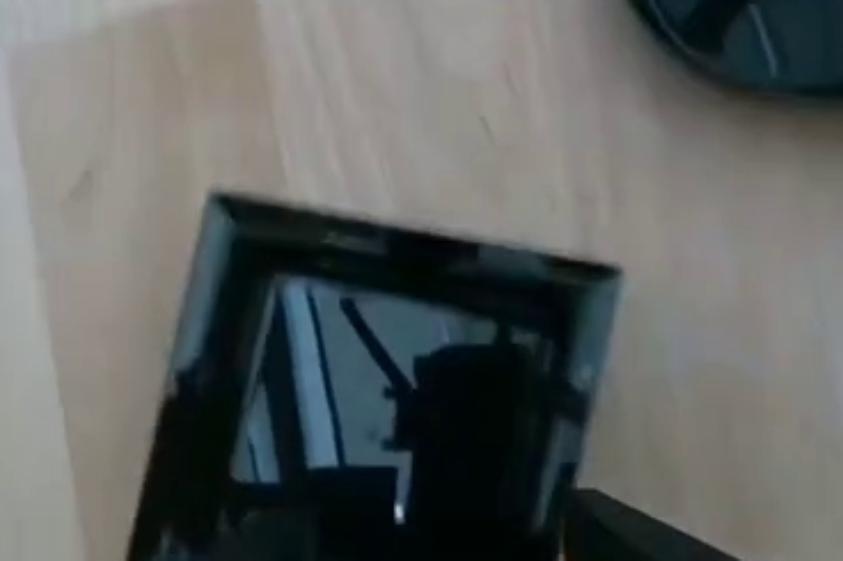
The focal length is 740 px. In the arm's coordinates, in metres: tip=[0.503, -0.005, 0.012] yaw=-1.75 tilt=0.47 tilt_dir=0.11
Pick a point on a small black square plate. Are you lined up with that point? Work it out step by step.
Small black square plate: pixel (381, 415)
Where the gripper would land: (434, 514)
Offset right in the image ≈ -0.008 m
Offset up in the image ≈ 0.016 m
Image right, in the arm's axes = (cos(yaw), sin(yaw)) = (cos(-1.75), sin(-1.75)) = (-0.178, -0.984)
Image up, in the arm's axes = (-sin(yaw), cos(yaw)) = (0.984, -0.178)
Move = offset right · image right + offset up · image up = -0.008 · (-0.178, -0.984) + 0.016 · (0.984, -0.178) = (0.017, 0.005) m
Target = tip + move = (0.503, -0.005) + (0.017, 0.005) = (0.520, 0.000) m
Length of the move = √(0.017² + 0.005²) = 0.018 m
Lined up (within 0.02 m)? 0.018 < 0.02, so yes
